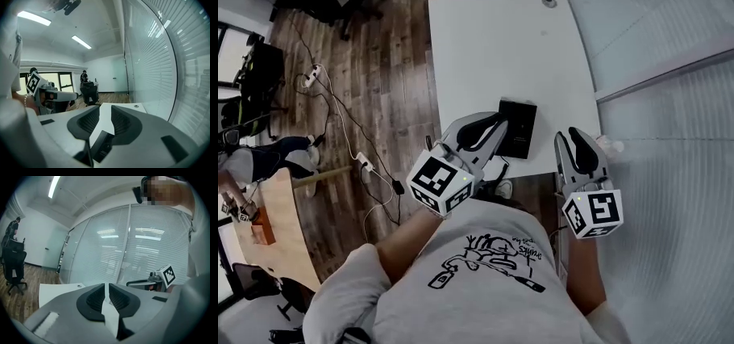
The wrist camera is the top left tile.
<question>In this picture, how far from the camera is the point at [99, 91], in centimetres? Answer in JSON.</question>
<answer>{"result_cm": 412.7}</answer>
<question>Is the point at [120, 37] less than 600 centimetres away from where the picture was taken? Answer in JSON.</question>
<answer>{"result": true}</answer>
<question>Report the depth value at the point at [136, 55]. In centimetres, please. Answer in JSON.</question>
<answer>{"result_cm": 72.1}</answer>
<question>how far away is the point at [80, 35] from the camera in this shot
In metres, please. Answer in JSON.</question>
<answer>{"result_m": 2.011}</answer>
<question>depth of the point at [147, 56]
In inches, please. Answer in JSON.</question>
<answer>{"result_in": 16.3}</answer>
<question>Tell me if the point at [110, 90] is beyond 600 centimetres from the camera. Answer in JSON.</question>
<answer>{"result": false}</answer>
